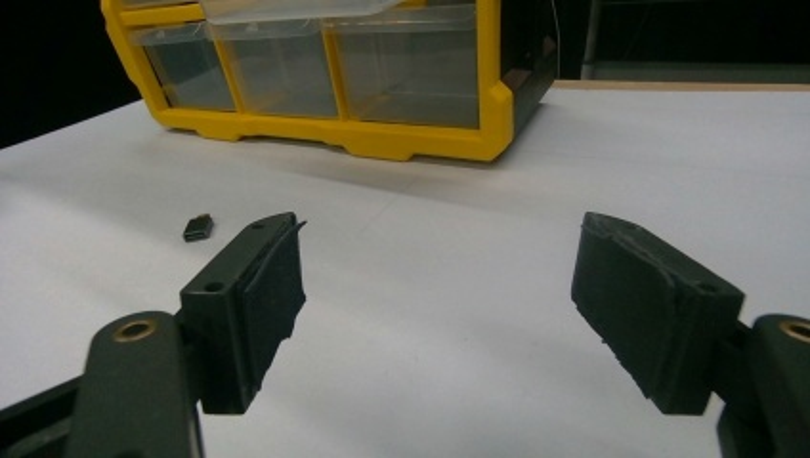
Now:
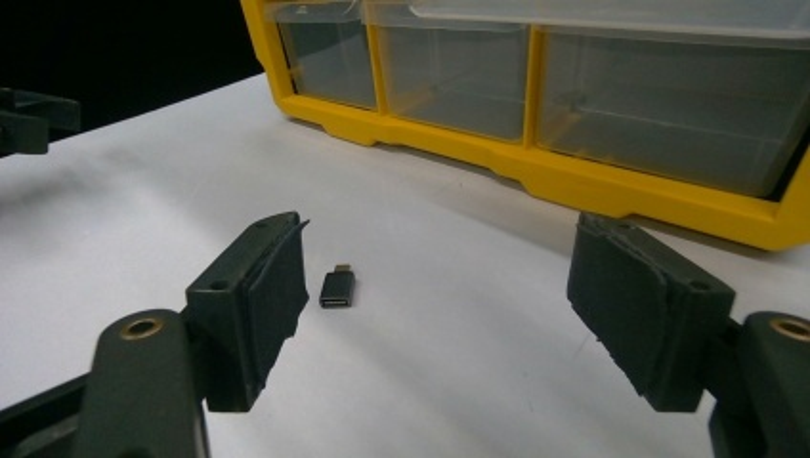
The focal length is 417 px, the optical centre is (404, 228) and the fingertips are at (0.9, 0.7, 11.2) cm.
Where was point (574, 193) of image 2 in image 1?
[378, 147]
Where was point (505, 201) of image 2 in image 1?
[332, 161]
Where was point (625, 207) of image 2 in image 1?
[409, 150]
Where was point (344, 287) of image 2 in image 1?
[203, 227]
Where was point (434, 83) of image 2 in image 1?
[287, 88]
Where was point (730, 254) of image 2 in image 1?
[474, 170]
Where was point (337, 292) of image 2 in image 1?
[197, 230]
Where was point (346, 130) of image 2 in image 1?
[215, 130]
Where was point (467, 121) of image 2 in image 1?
[301, 108]
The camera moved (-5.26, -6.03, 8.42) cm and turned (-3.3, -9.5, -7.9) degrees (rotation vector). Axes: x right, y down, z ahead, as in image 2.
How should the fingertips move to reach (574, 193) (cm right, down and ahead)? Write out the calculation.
In image 1: (378, 147)
Lens distortion: small
Without the rotation = (378, 147) rotated by (3.3, 9.5, 7.9) degrees = (461, 123)
Shift in x = 461 - 574 = -113 px
Pixels from centre = 461 - 404 = 57 px
Depth = (focal length * move right - pixels from centre * move ahead) / shift = (417 * (-5.26) - 57 * 8.42) / (-113) = (-2193.42 - 479.94) / (-113) = -2673.36 / (-113) = 23.7 cm
Right of the camera = (x - centre x) * depth / focal length = (574 - 404) * 23.7 / 417 = 9.7 cm
Down from the camera = (y - centre y) * depth / focal length = (193 - 228) * 23.7 / 417 = -2.0 cm
Offset = (right, down, depth) - fingertips = (9.7, -2.0, 23.7) - (0.9, 0.7, 11.2) = (8.8, -2.7, 12.5) cm
If I closed now, would that point be between the fingertips? no
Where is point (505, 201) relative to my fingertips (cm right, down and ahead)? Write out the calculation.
In image 1: (332, 161)
Lens distortion: small
Without the rotation = (332, 161) rotated by (3.3, 9.5, 7.9) degrees = (413, 133)
Shift in x = 413 - 505 = -92 px
Pixels from centre = 413 - 404 = 9 px
Depth = (focal length * move right - pixels from centre * move ahead) / shift = (417 * (-5.26) - 9 * 8.42) / (-92) = (-2193.42 - 75.78) / (-92) = -2269.2 / (-92) = 24.7 cm
Right of the camera = (x - centre x) * depth / focal length = (505 - 404) * 24.7 / 417 = 6.0 cm
Down from the camera = (y - centre y) * depth / focal length = (201 - 228) * 24.7 / 417 = -1.6 cm
Offset = (right, down, depth) - fingertips = (6.0, -1.6, 24.7) - (0.9, 0.7, 11.2) = (5.1, -2.3, 13.5) cm
If I closed now, would that point be between the fingertips? no
